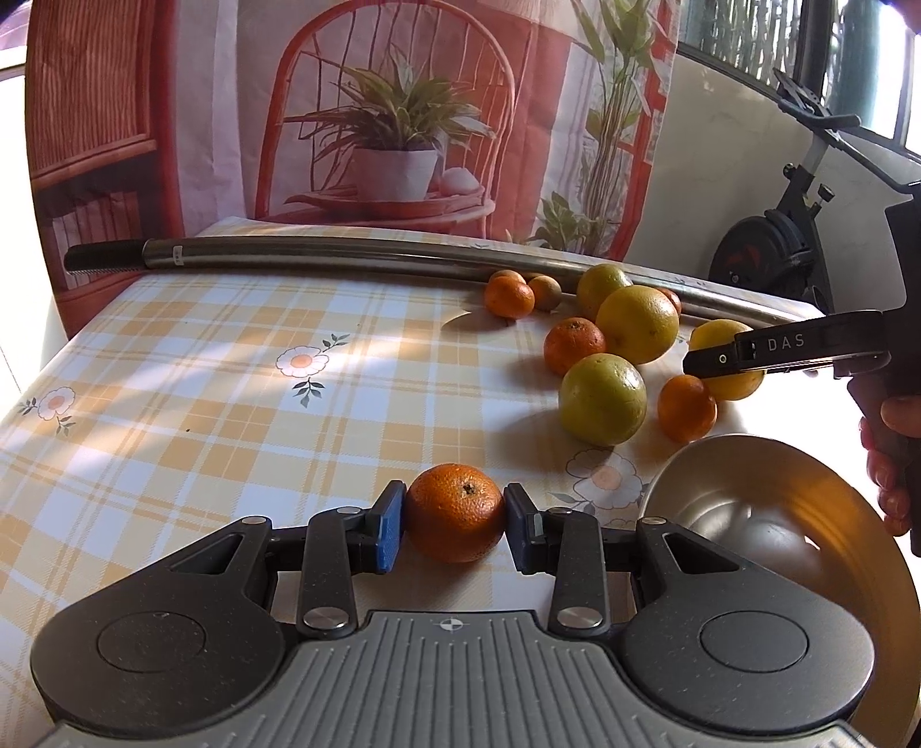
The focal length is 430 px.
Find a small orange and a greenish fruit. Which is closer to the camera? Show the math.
Small orange: pixel (456, 514), depth ≈ 13.1 cm
Greenish fruit: pixel (602, 399), depth ≈ 19.4 cm
Depths: 13.1 < 19.4
Closer: small orange
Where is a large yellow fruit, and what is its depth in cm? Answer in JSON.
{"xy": [637, 323], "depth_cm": 25.2}
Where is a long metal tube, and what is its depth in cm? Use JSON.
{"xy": [346, 252], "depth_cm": 32.9}
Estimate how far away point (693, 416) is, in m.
0.211
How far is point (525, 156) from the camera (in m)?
0.710
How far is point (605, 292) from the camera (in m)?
0.300
